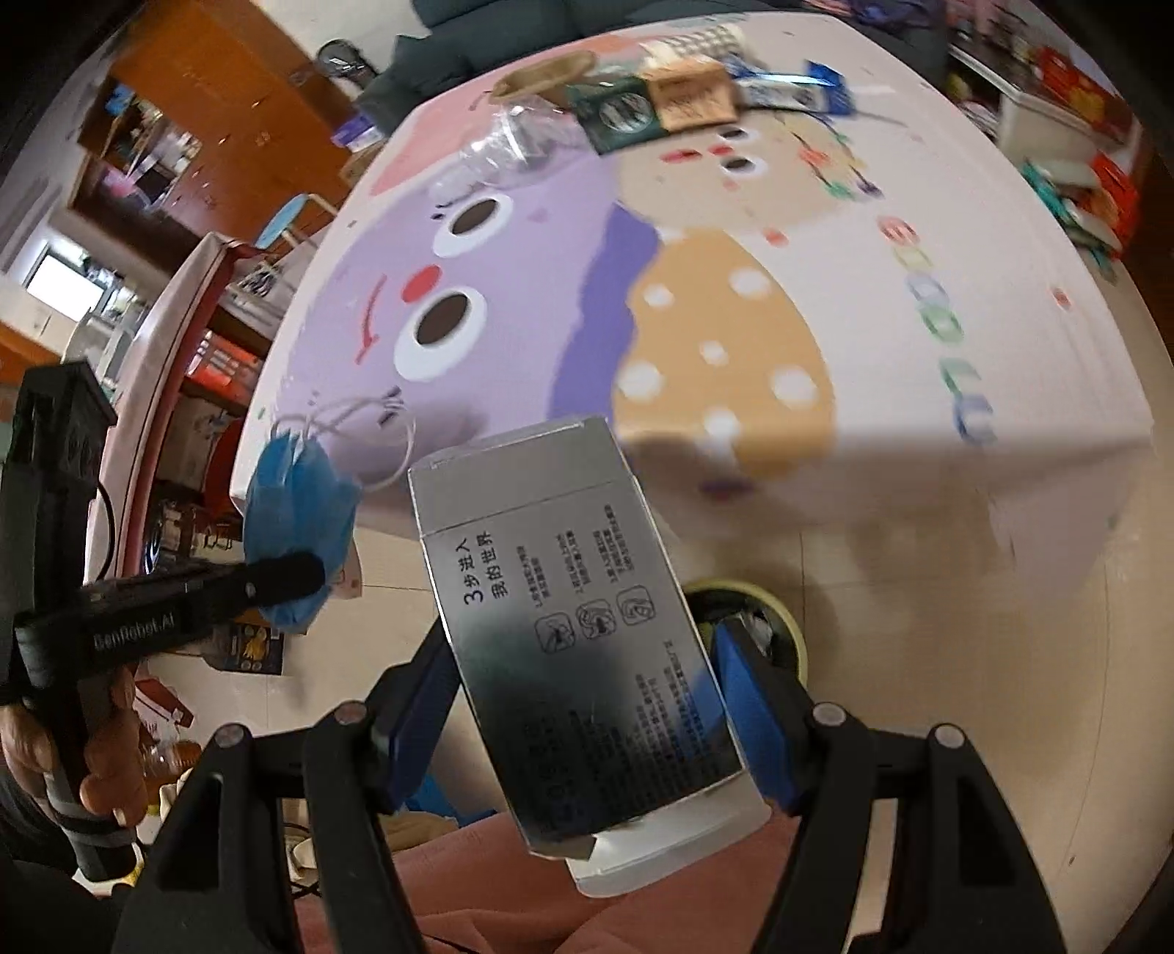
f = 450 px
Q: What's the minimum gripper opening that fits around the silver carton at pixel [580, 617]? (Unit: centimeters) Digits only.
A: 6
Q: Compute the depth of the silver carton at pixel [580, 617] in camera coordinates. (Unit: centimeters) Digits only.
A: 11
